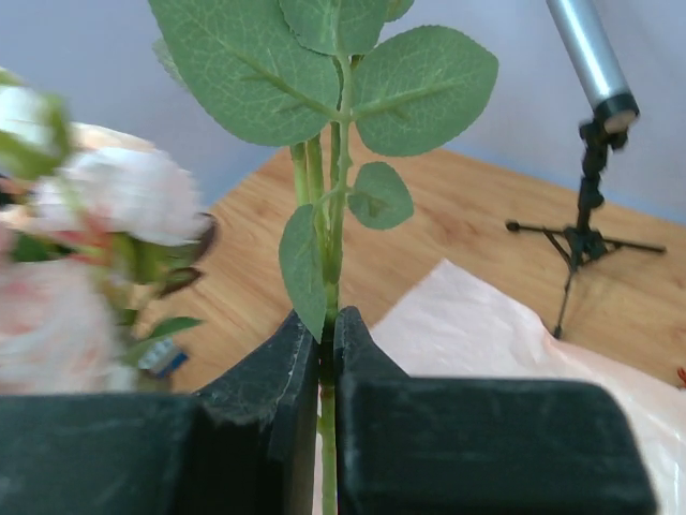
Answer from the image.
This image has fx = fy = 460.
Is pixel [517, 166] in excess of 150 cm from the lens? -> No.
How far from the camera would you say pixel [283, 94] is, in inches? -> 4.0 in.
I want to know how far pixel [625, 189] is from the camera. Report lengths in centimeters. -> 60.5 cm.
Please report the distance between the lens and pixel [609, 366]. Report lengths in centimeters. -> 46.7 cm.
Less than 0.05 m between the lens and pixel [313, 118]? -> No.
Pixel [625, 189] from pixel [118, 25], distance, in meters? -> 0.771 m.
